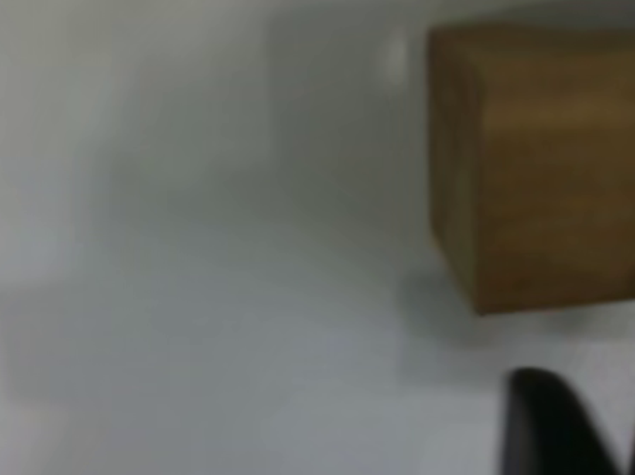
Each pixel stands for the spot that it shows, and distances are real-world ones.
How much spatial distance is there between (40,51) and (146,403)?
0.195 ft

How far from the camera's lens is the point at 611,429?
0.153m

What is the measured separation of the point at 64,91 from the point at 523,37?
65 mm

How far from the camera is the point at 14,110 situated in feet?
0.410

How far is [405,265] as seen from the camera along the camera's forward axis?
0.453 feet

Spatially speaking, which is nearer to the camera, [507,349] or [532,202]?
[532,202]

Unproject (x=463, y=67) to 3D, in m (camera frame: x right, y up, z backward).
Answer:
(0.019, 0.022, -0.112)

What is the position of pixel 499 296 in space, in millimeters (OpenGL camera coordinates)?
(24, -8, -114)

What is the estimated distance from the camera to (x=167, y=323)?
5.48 inches

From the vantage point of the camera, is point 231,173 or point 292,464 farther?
point 292,464

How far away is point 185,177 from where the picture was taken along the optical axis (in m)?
0.130

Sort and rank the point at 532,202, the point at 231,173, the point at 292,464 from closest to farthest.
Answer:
1. the point at 532,202
2. the point at 231,173
3. the point at 292,464

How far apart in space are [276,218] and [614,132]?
5.1 centimetres

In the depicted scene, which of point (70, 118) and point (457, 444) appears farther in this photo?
point (457, 444)

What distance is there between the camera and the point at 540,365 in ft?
0.487

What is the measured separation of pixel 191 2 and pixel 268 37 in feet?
0.038

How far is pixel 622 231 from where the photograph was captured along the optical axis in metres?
0.112

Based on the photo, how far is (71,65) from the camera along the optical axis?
123 millimetres

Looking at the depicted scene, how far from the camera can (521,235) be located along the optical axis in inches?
4.39

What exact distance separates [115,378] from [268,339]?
26 mm

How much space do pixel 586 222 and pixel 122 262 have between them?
69 mm

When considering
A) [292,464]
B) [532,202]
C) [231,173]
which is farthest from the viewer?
[292,464]

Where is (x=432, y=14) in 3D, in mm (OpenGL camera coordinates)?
(16, 32, -125)
